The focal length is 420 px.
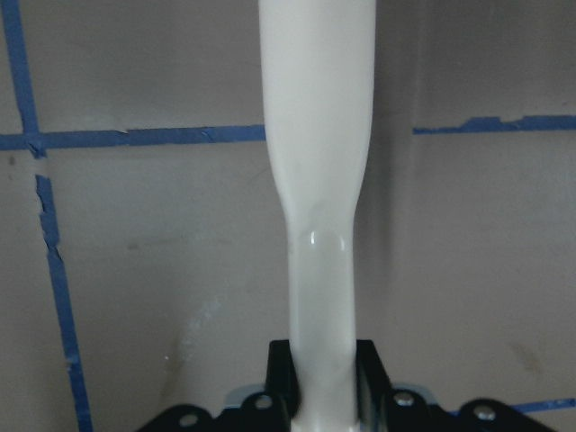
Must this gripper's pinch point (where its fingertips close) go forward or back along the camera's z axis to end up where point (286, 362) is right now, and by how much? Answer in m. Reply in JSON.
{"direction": "back", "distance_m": 0.020}

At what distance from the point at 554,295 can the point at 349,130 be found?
0.883 ft

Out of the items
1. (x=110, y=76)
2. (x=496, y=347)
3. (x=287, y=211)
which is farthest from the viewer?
(x=496, y=347)

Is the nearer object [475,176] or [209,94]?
[209,94]

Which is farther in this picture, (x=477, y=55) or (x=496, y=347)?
(x=496, y=347)

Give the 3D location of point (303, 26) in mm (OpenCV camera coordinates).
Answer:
(4, -60, 132)

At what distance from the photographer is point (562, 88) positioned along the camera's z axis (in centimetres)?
27.9

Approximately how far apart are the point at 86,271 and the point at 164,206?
0.069m

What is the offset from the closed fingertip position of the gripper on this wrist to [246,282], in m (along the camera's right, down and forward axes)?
(-0.042, -0.012, 0.131)

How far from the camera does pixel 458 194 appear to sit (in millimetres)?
290

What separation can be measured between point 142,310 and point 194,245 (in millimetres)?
60

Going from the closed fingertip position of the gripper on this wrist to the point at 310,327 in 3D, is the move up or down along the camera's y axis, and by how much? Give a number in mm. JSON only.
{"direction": "up", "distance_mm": 20}

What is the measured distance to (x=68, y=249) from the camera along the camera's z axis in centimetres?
27.6

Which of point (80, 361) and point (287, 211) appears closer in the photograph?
point (287, 211)

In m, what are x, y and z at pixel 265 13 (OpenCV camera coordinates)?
(-0.008, -0.068, 0.141)

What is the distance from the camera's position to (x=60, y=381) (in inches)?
11.71

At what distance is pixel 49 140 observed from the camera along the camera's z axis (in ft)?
0.848

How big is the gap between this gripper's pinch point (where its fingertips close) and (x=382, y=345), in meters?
0.168

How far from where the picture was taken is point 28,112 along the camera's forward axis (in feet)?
0.832

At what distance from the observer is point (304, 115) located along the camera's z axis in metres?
0.137

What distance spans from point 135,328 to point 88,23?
0.651 ft

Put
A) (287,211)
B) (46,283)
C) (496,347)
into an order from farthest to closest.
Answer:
(496,347) → (46,283) → (287,211)

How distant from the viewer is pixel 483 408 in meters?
0.105

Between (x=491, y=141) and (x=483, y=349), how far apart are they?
0.158 m

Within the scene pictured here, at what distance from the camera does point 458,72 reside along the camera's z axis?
0.886 ft

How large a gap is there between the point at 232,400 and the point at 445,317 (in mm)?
167

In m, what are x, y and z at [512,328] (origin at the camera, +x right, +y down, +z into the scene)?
(0.171, 0.087, 0.320)
